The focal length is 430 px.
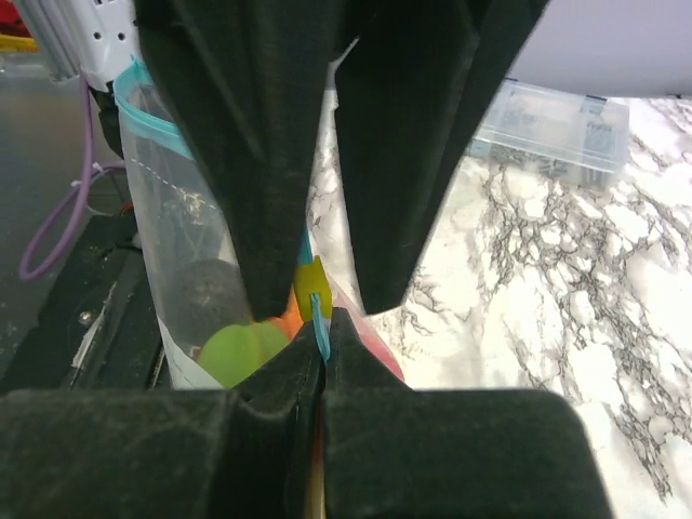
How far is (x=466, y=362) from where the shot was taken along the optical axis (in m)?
0.372

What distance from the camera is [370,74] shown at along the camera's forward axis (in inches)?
4.37

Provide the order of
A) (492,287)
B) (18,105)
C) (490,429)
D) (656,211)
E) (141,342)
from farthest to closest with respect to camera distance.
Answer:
(18,105) → (656,211) → (492,287) → (141,342) → (490,429)

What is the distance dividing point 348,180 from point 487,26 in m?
0.052

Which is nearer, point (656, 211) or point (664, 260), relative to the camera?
point (664, 260)

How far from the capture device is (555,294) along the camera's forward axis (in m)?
0.417

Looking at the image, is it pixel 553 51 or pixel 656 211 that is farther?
pixel 553 51

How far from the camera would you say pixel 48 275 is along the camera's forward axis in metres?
0.429

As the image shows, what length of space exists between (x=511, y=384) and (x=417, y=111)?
1.058 feet

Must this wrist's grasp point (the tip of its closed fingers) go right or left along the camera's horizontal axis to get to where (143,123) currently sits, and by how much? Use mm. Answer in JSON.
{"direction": "left", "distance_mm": 127}

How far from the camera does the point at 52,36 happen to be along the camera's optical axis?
580mm

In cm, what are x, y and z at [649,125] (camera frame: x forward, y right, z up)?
(59.6, 42.7, 19.3)

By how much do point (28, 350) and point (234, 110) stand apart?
41.0cm

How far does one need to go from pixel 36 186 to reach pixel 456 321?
515 millimetres

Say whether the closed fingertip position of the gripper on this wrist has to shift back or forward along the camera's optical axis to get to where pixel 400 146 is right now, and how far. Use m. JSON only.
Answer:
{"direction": "back", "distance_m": 0.047}

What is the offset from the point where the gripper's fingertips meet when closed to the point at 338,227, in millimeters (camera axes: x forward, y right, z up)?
(324, -5, 58)

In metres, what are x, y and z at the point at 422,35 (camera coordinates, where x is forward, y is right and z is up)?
(0.094, 0.016, 0.051)

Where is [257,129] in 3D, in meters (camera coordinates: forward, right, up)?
(0.078, -0.017, 0.025)

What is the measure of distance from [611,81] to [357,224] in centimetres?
76.0

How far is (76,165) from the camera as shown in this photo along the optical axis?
0.532m

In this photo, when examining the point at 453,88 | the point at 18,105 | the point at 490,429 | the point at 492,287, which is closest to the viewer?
the point at 490,429

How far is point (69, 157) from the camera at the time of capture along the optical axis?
1.782 feet

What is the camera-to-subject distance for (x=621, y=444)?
0.329 meters

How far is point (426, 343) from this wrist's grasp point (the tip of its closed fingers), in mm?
253

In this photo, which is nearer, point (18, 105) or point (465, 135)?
point (465, 135)

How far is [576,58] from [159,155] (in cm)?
65.7

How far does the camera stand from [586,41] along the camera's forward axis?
63.6 cm
